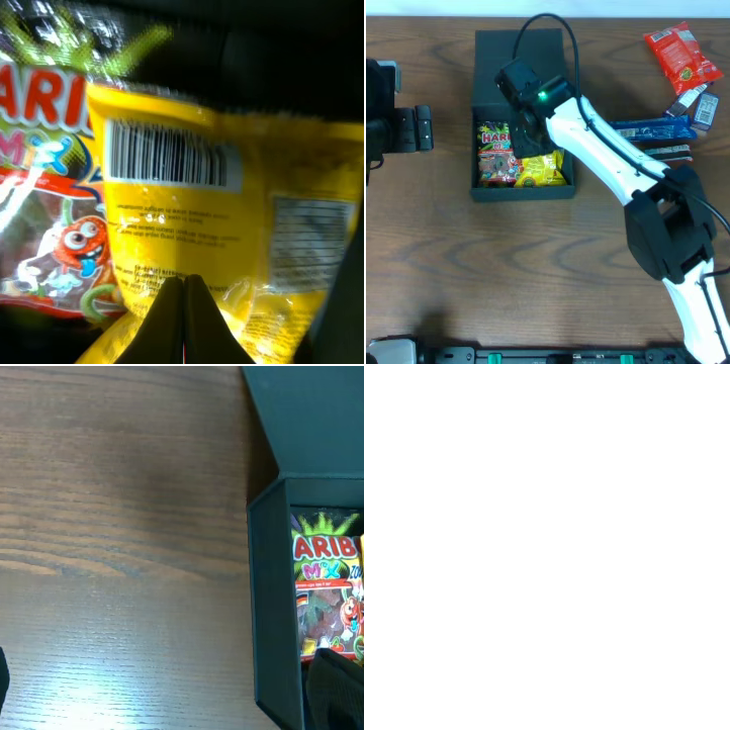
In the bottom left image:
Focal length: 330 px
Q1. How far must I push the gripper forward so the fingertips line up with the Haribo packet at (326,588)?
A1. 6.7 in

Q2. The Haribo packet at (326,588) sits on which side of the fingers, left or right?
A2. Right

